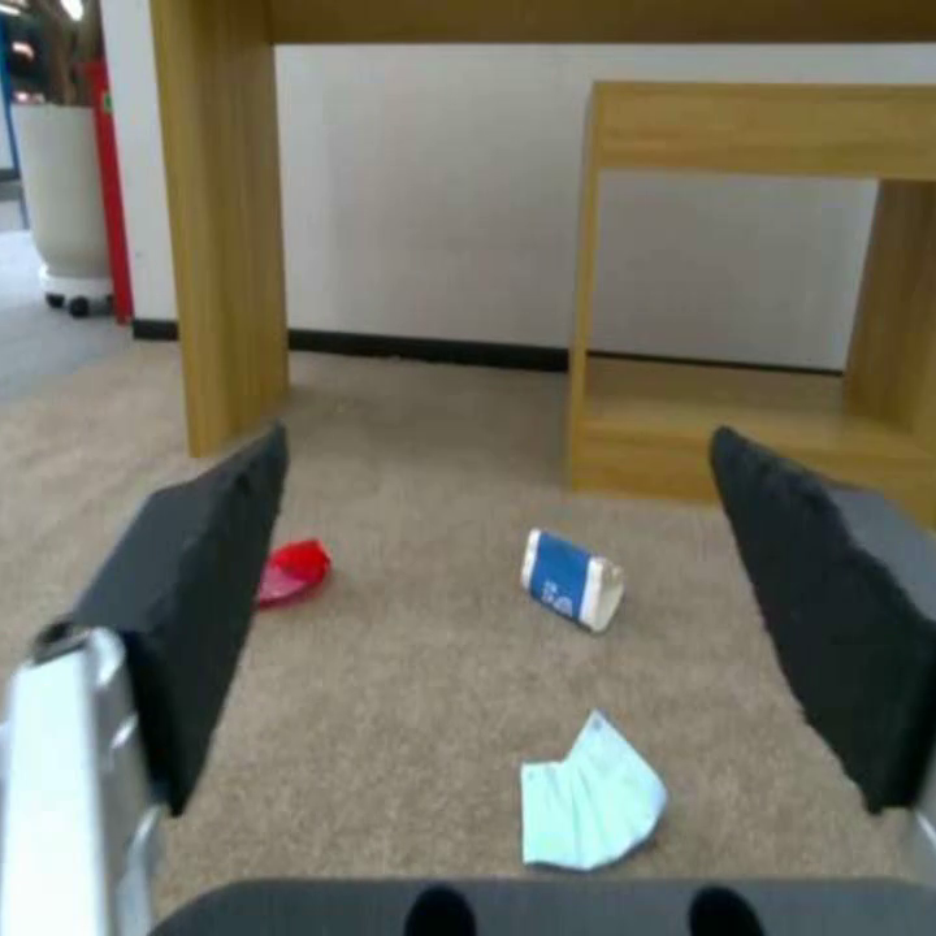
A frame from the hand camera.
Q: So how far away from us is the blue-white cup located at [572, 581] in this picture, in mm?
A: 755mm.
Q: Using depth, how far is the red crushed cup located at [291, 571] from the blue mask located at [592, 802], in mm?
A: 426mm.
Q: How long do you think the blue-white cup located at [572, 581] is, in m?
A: 0.13m.
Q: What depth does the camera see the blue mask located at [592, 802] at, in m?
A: 0.52m.
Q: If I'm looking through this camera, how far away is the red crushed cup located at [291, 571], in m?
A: 0.78m.
